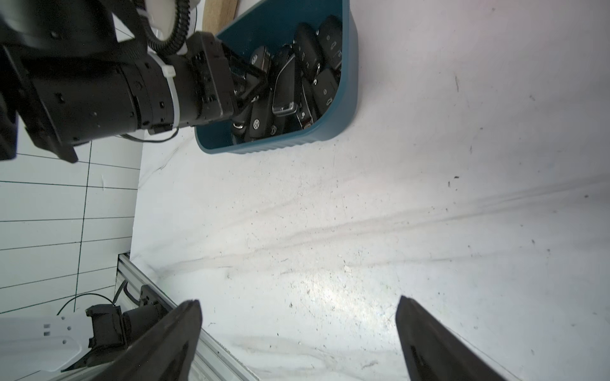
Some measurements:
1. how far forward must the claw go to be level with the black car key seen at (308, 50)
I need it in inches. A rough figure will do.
10 inches.
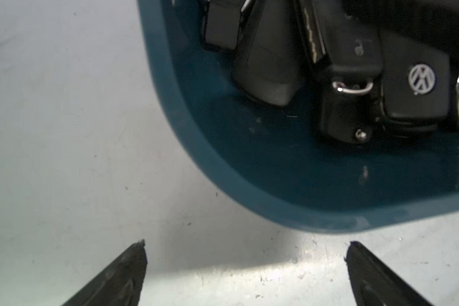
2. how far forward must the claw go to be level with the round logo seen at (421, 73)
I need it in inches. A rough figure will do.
1 inch.
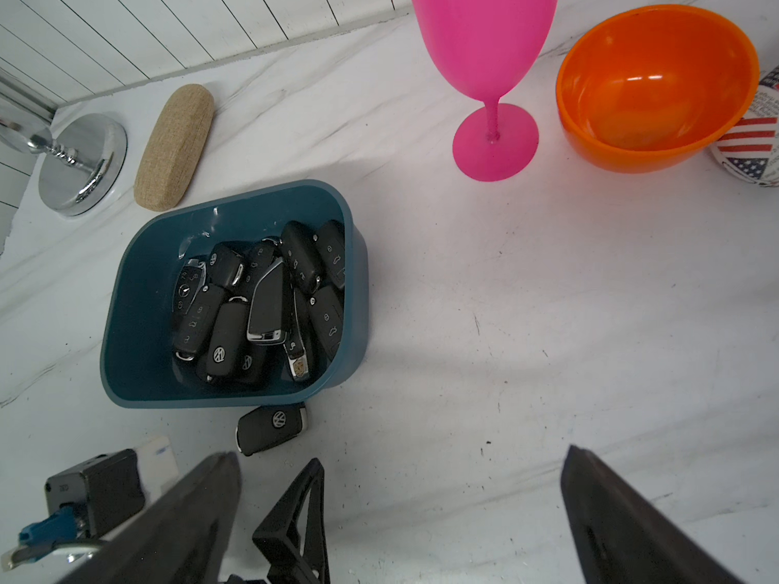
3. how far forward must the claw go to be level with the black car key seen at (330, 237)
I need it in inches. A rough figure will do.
9 inches.
